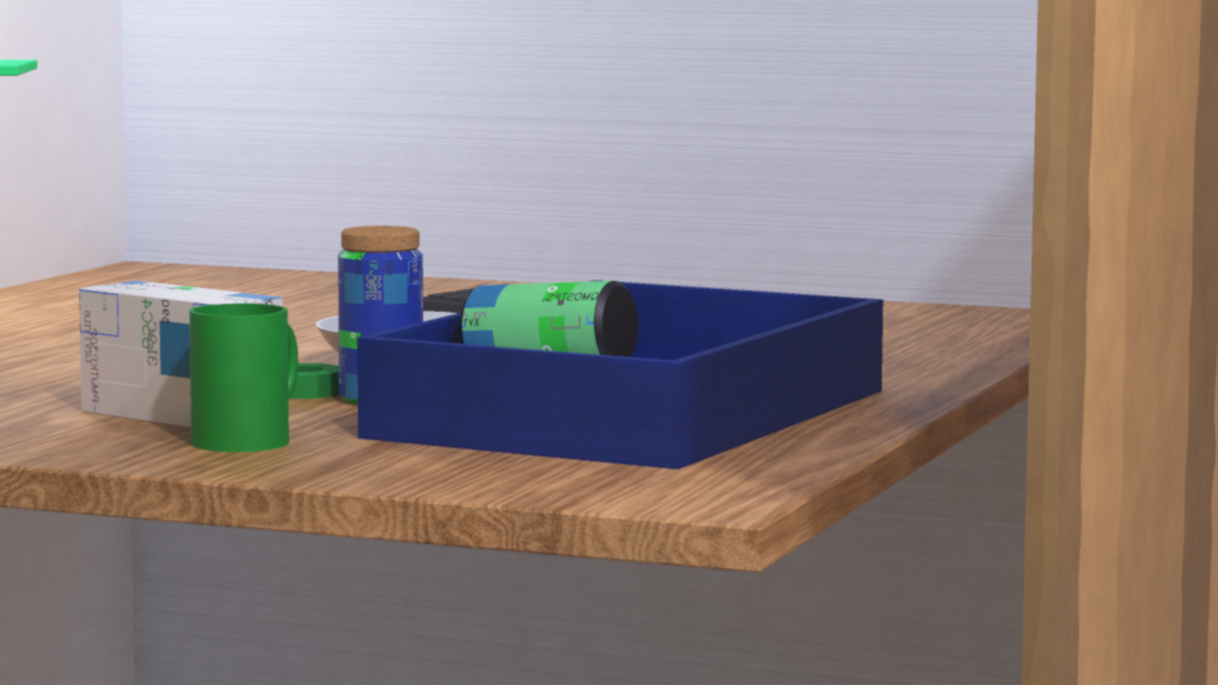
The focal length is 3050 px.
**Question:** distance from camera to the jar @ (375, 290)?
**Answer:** 2.36 m

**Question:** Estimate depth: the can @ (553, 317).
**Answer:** 2.26 m

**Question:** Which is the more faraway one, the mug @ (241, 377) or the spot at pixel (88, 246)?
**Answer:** The spot at pixel (88, 246)

